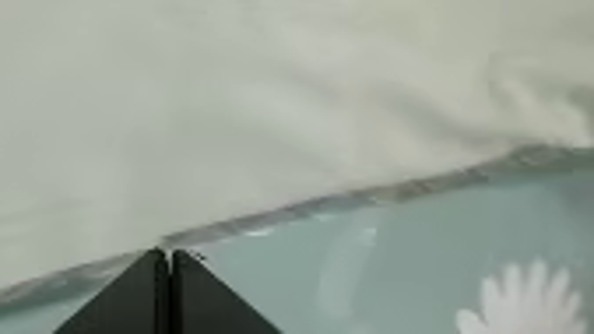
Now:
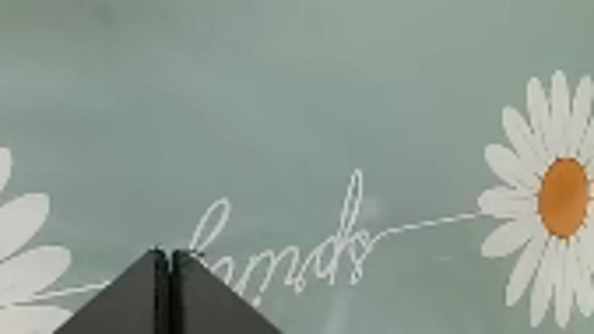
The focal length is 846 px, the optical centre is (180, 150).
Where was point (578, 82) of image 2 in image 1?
[535, 271]
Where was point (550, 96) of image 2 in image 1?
[508, 292]
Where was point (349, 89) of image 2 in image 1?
out of view
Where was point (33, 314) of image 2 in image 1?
out of view
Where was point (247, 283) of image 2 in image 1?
out of view
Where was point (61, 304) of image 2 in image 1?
out of view
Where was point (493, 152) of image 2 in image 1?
out of view
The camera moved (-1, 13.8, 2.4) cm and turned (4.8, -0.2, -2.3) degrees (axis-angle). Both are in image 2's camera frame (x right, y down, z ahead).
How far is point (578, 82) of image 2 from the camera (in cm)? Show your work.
Same point in image 1: (535, 271)
Lens distortion: small
With the camera's turn undone = (535, 271) rotated by (-4.8, 0.2, 2.3) degrees = (538, 359)
Disparity in y = 359 - 82 = 277 px
Pixels from centre = 359 - 150 = 209 px
Depth = (focal length * move down - pixels from centre * move ahead) / disparity = (846 * 13.8 - 209 * 2.4) / 277 = (11674.8 - 501.6) / 277 = 11173.2 / 277 = 40.3 cm
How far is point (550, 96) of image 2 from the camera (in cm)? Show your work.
Same point in image 1: (508, 292)
Lens distortion: small
With the camera's turn undone = (508, 292) rotated by (-4.8, 0.2, 2.3) degrees = (510, 380)
Disparity in y = 380 - 96 = 284 px
Pixels from centre = 380 - 150 = 230 px
Depth = (focal length * move down - pixels from centre * move ahead) / disparity = (846 * 13.8 - 230 * 2.4) / 284 = (11674.8 - 552) / 284 = 11122.8 / 284 = 39.2 cm
